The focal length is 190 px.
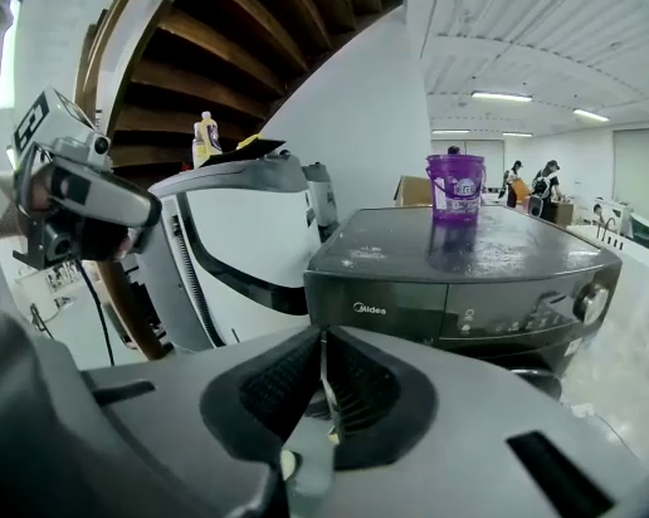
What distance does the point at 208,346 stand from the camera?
618 mm

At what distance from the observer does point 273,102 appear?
4.476 feet

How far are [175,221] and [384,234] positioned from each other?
568mm

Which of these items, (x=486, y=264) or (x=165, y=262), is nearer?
(x=486, y=264)

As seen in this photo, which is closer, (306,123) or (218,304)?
(218,304)

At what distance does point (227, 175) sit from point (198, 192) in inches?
3.57

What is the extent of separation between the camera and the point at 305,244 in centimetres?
62.1

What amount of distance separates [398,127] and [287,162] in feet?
4.436

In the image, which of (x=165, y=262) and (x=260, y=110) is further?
(x=260, y=110)

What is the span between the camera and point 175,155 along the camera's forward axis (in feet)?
3.654

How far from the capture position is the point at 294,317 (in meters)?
0.592

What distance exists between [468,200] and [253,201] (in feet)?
1.886

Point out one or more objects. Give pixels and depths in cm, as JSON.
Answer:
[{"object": "dark washing machine", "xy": [459, 287], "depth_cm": 21.7}, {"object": "logo", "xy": [379, 306], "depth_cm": 26.9}, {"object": "purple cup", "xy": [454, 187], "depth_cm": 42.4}]

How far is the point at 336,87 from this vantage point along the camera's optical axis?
4.081 ft

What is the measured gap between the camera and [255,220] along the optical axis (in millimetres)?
477

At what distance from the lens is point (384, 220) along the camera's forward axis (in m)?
0.540

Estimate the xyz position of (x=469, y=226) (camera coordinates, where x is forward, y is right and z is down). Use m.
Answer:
(0.391, 0.354, -0.070)

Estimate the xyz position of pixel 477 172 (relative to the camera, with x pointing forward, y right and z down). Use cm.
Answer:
(38.6, 40.5, -21.7)
